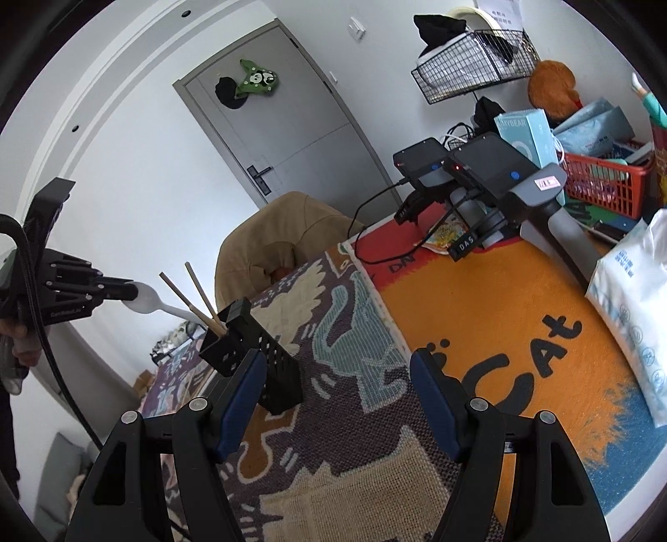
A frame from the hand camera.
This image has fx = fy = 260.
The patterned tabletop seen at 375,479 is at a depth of 15.8 centimeters.
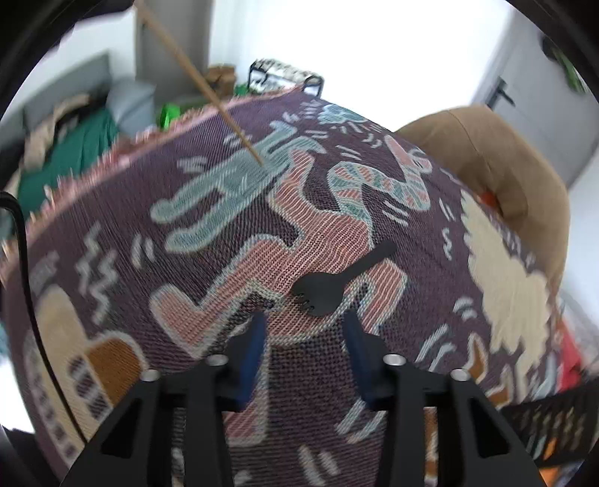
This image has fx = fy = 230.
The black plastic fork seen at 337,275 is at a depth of 16.9 centimeters.
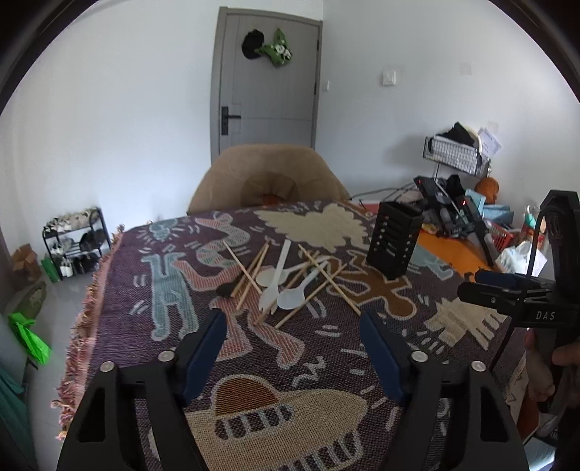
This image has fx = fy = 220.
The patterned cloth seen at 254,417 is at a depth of 17.2 centimeters.
